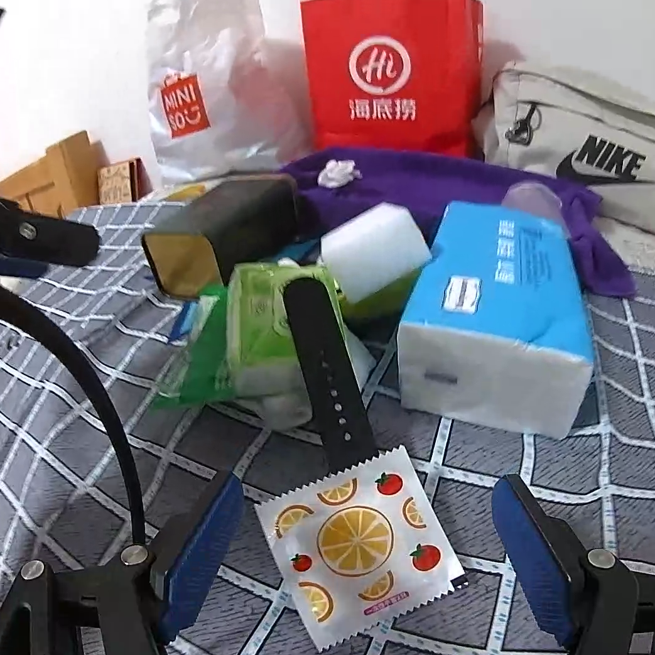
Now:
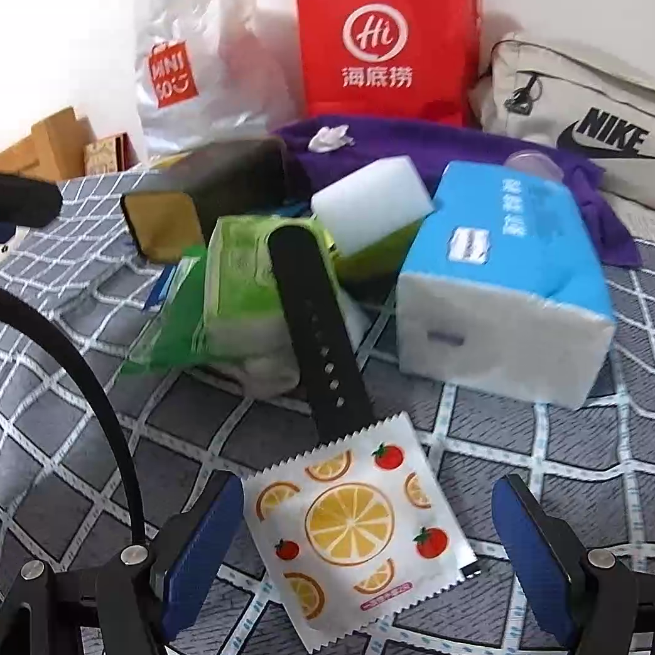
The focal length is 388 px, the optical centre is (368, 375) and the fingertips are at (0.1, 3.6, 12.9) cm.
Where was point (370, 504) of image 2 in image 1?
[373, 525]
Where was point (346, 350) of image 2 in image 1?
[353, 389]
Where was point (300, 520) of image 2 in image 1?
[313, 538]
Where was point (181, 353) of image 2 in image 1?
[206, 390]
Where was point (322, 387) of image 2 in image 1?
[332, 422]
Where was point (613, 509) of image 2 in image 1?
[591, 529]
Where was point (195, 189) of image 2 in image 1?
[212, 232]
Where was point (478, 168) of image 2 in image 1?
[476, 209]
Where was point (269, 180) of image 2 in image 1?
[281, 219]
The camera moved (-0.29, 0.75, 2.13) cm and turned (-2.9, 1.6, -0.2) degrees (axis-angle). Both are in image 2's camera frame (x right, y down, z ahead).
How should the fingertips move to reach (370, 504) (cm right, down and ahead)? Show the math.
Same point in image 1: (373, 525)
Lens distortion: small
Corrected for the turn = (373, 525) rotated by (2.9, -1.6, 0.2) degrees = (362, 503)
Disparity in x = 362 − 370 = -8 px, too small to triangulate
Estimated depth ≈ 12.3 cm
Right of the camera ≈ 0.1 cm
Down from the camera ≈ 4.3 cm
From the fingertips = (right, down, depth) − fingertips = (0.1, 4.3, 12.3) − (0.1, 3.6, 12.9) = (0.0, 0.7, -0.6) cm
Between the fingers? yes
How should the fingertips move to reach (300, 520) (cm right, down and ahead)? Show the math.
Same point in image 1: (313, 538)
Lens distortion: small
Corrected for the turn = (313, 538) rotated by (2.9, -1.6, 0.2) degrees = (303, 516)
Disparity in y = 516 − 520 = -4 px, too small to triangulate
Estimated depth ≈ 12.0 cm
Right of the camera ≈ -2.2 cm
Down from the camera ≈ 4.8 cm
From the fingertips = (right, down, depth) − fingertips = (-2.2, 4.8, 12.0) − (0.1, 3.6, 12.9) = (-2.3, 1.2, -0.9) cm
Between the fingers? maybe
